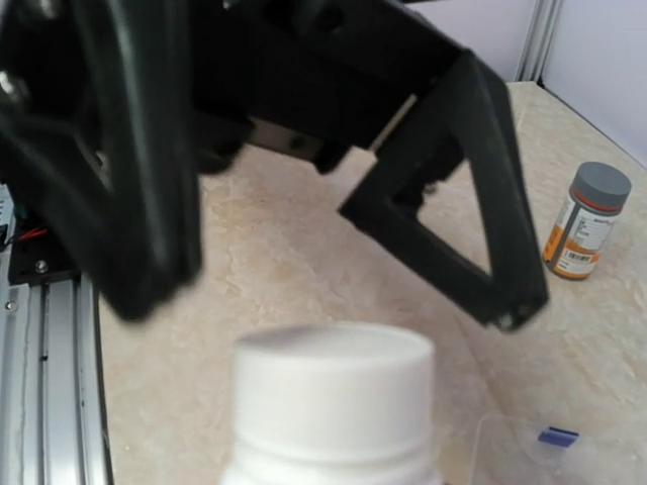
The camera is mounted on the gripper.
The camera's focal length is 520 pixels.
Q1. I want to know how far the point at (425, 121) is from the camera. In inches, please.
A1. 6.1 in

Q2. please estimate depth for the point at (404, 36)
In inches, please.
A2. 5.3 in

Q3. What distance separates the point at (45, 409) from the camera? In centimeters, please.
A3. 35.3 cm

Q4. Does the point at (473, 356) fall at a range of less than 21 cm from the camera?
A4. no

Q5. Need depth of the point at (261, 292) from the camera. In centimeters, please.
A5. 45.2 cm

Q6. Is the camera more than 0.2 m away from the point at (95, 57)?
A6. no

